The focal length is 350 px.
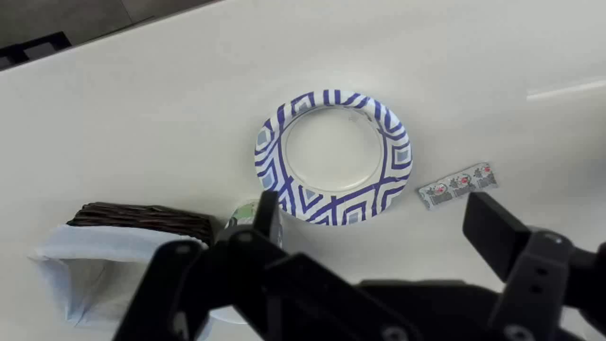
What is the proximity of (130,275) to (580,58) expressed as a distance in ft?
1.81

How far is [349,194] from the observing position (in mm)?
375

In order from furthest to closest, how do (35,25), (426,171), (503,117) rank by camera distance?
1. (35,25)
2. (426,171)
3. (503,117)

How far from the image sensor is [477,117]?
329 millimetres

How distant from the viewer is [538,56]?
11.69 inches

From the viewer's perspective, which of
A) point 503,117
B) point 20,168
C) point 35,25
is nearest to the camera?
point 503,117

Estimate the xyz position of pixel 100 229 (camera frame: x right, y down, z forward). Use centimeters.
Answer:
(-21.8, 6.2, 37.1)

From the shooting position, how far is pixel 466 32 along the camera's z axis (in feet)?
0.96

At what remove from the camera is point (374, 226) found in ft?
1.35

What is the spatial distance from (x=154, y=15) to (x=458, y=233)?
1.12 meters

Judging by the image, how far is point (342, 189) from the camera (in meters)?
0.38

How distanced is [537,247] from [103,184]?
17.16 inches

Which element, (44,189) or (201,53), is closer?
(201,53)

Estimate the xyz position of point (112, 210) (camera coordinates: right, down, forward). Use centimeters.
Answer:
(-22.9, 4.6, 41.3)

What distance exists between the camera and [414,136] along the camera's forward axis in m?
0.35

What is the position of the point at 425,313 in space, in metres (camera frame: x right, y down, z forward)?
(0.030, 0.035, 0.086)

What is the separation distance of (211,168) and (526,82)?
12.57 inches

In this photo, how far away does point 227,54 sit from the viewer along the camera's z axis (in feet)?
1.05

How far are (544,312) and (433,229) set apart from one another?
1.142 feet

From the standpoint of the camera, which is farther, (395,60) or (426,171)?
(426,171)

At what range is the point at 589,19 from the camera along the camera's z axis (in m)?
0.28

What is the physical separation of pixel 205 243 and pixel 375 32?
10.89 inches

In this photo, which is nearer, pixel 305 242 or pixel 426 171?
pixel 426 171
